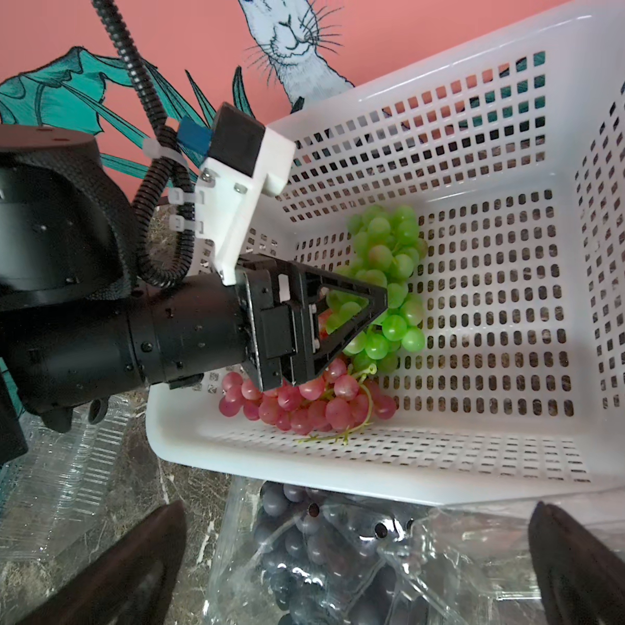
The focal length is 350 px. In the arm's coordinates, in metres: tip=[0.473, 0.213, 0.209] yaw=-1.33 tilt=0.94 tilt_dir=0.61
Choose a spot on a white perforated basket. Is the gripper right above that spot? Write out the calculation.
White perforated basket: pixel (453, 465)
Where the gripper would land: (437, 502)
Gap right in the picture ≈ 0.006 m
Gap up in the picture ≈ 0.015 m
Picture right, in the arm's axes = (cos(yaw), sin(yaw)) = (cos(-1.33), sin(-1.33)) = (0.238, -0.971)
Picture up, in the arm's axes = (-sin(yaw), cos(yaw)) = (0.971, 0.238)
Move = gap right × picture right + gap up × picture up = 0.006 × (0.238, -0.971) + 0.015 × (0.971, 0.238) = (0.016, -0.002) m
Target = tip + move = (0.473, 0.213) + (0.016, -0.002) = (0.489, 0.211) m
Distance to move = √(0.016² + (-0.002)²) = 0.016 m
Lined up (within 0.02 m)? 0.016 < 0.02, so yes
